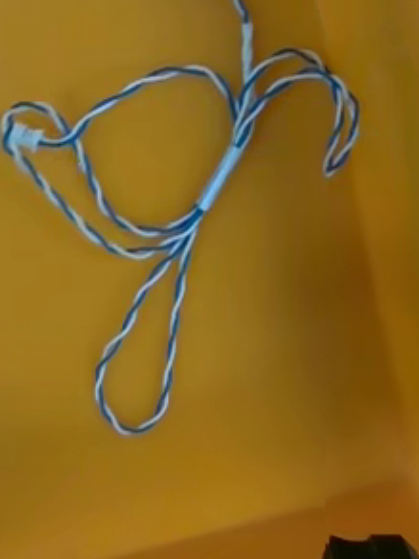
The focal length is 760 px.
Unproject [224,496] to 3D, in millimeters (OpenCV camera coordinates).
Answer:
(4, 67, 244)

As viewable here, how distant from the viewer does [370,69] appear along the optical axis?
0.182 meters

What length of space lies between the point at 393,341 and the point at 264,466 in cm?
5.5

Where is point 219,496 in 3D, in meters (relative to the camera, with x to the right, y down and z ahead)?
(0.003, 0.067, 0.243)

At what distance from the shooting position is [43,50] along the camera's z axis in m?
0.190

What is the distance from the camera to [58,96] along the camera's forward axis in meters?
0.195

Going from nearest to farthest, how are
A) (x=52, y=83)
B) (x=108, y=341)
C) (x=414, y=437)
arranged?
1. (x=52, y=83)
2. (x=108, y=341)
3. (x=414, y=437)

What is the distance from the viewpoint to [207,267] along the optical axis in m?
0.217

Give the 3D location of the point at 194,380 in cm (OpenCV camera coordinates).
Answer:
(-0.5, 2.9, 22.8)

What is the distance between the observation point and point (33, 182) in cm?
20.2

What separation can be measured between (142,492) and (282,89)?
0.423ft

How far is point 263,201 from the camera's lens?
21.2cm

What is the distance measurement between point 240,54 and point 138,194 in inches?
1.84

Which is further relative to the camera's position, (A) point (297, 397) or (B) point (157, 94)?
(A) point (297, 397)

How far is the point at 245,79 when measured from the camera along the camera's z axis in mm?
197

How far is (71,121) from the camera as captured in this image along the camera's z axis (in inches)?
7.78

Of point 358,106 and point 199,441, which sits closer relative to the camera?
point 358,106

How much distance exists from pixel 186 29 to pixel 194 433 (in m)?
0.119

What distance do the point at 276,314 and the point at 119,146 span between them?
0.221 ft

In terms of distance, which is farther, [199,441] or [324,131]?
[199,441]

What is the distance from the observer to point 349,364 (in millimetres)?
233

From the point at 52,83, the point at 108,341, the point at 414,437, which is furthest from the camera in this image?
the point at 414,437

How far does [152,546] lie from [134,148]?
12.7 cm
